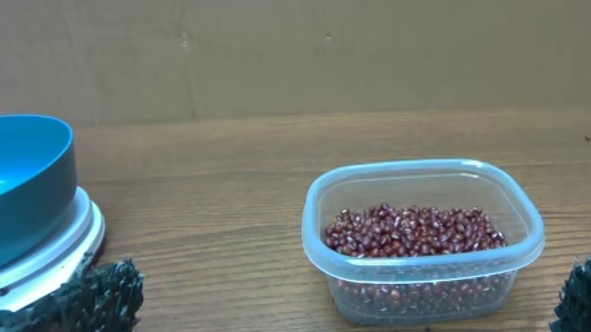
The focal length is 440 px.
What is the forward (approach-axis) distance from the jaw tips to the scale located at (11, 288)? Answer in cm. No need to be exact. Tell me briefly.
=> Still 16 centimetres.
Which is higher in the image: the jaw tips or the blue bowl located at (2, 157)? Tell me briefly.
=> The blue bowl located at (2, 157) is higher in the image.
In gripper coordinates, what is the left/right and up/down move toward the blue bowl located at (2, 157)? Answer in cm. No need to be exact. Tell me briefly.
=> Shift 32 centimetres left and 11 centimetres down.
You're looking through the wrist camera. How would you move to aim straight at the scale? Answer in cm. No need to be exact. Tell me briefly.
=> I'd say 24 centimetres left and 16 centimetres down.
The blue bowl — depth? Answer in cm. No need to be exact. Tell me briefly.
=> Roughly 38 centimetres from the viewpoint.
